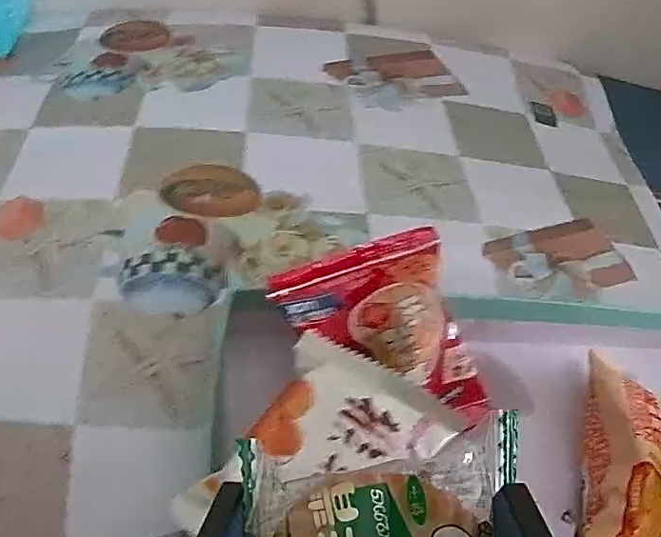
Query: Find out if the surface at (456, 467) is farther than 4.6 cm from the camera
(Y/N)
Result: Y
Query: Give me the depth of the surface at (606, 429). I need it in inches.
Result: roughly 8.9 in
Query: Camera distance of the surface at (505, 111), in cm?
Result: roughly 41.1 cm
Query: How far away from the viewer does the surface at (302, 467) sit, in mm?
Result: roughly 177 mm
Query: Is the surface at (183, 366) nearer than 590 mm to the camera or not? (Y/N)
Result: Y
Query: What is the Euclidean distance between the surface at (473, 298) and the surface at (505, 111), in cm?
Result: roughly 21.4 cm
